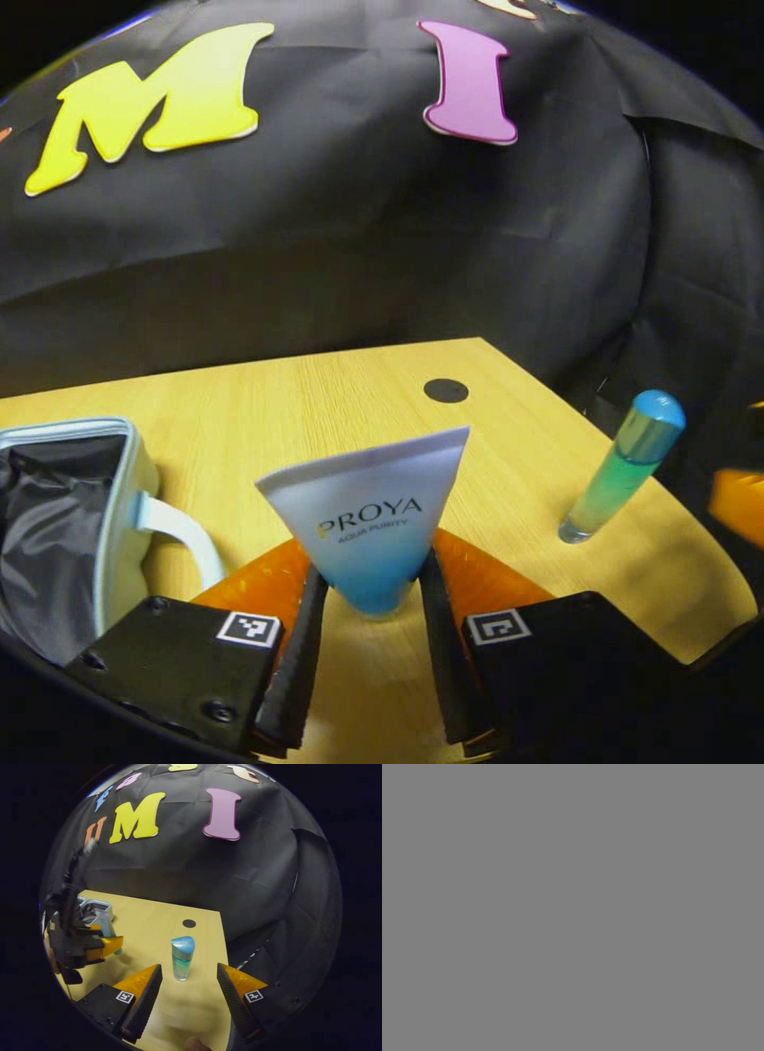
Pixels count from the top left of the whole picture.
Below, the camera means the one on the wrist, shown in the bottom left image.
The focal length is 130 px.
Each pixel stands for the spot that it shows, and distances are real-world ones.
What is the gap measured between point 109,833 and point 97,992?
87.6 centimetres

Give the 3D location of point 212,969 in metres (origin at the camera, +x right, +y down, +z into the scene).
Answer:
(0.065, 0.209, 0.351)

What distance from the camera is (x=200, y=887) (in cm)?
66.5

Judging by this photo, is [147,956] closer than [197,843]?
Yes

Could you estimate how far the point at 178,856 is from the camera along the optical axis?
1.967 ft

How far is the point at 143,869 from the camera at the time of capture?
655 mm

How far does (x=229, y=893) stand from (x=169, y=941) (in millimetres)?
413

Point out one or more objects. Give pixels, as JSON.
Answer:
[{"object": "bottle", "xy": [183, 958]}, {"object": "tube", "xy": [105, 922]}, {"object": "suitcase", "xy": [95, 906]}]

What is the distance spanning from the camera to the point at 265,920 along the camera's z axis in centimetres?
70.4

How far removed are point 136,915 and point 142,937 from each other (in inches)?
6.60

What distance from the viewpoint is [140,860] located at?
63.0 cm

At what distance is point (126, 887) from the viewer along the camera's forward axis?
71.8 centimetres

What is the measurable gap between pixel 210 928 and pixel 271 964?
0.543 m

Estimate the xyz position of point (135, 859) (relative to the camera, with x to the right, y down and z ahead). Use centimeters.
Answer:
(-30.1, -30.4, 63.1)

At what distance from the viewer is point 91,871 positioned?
2.254 ft

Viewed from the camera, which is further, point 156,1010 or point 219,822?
point 219,822

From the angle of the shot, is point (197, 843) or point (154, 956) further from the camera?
point (197, 843)

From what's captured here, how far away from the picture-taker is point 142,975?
0.105 metres
